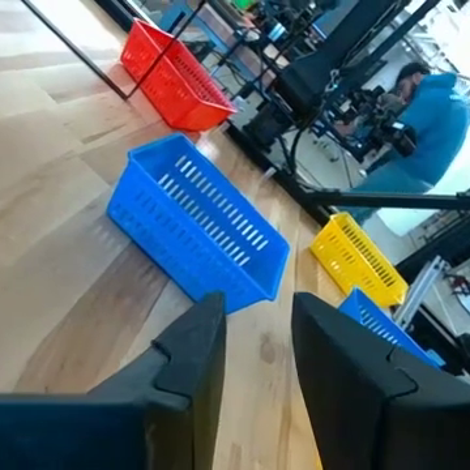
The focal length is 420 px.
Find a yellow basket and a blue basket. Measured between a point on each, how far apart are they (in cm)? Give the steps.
Yellow basket: pixel (347, 253), depth: about 62.7 cm
Blue basket: pixel (179, 209), depth: about 31.2 cm
Offset across the image: about 21.8 cm
Depth offset = 62.7 - 31.2 = 31.5 cm
Distance = sqrt(offset across the image^2 + depth offset^2) = sqrt(21.8^2 + 31.5^2) = 38.3 cm
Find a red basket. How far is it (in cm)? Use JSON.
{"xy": [193, 106], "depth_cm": 54.7}
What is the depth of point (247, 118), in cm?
75.7
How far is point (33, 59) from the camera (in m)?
0.415
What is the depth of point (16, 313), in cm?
22.9
